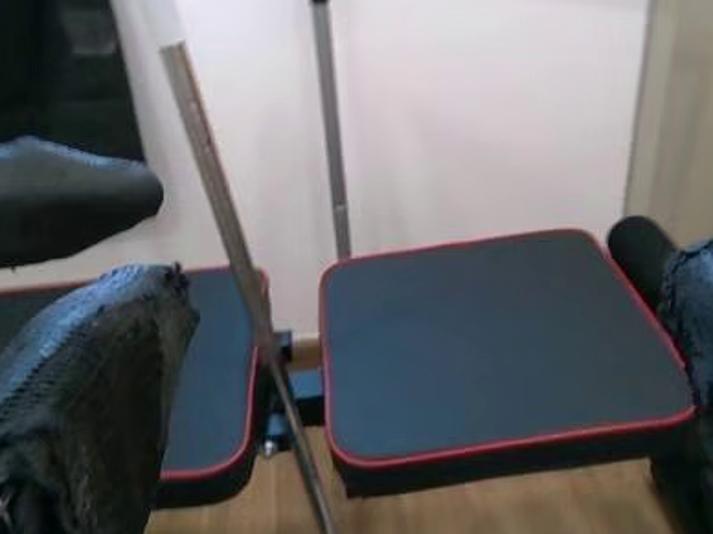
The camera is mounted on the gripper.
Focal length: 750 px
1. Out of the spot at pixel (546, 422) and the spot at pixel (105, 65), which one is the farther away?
The spot at pixel (105, 65)
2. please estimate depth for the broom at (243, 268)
61.1 centimetres
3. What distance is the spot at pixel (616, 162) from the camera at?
115.3 centimetres
